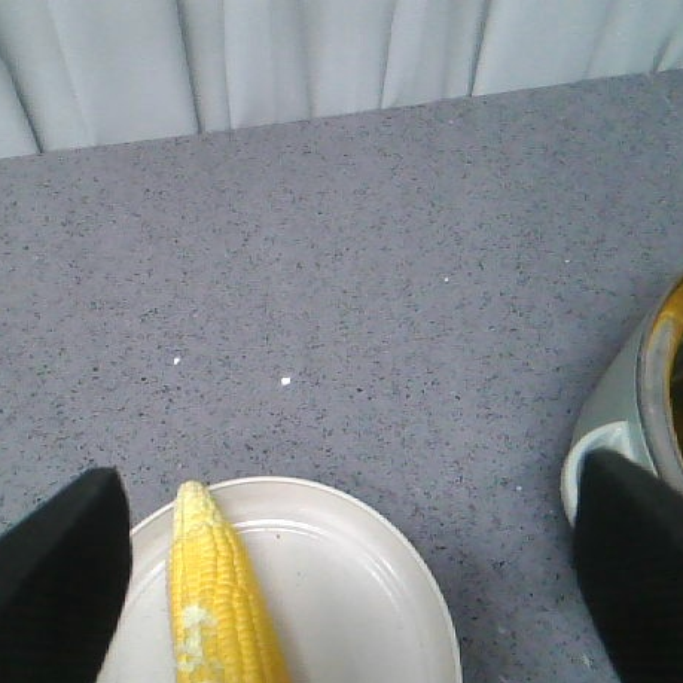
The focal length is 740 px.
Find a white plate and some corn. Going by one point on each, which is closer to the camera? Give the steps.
White plate: at (356, 601), depth ≈ 39.0 cm
Corn: at (229, 664), depth ≈ 33.4 cm
Comparison: 33.4 < 39.0
Closer: corn
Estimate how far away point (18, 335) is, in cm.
49.5
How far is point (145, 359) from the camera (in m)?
0.485
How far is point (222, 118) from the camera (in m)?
0.619
